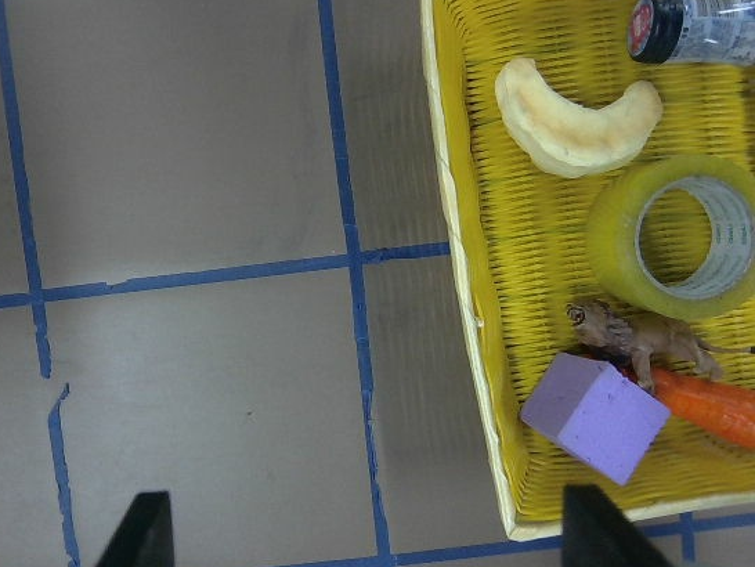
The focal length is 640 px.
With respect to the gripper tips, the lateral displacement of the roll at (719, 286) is 26.3 centimetres to the right.
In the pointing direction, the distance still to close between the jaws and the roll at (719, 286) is 28.6 centimetres.
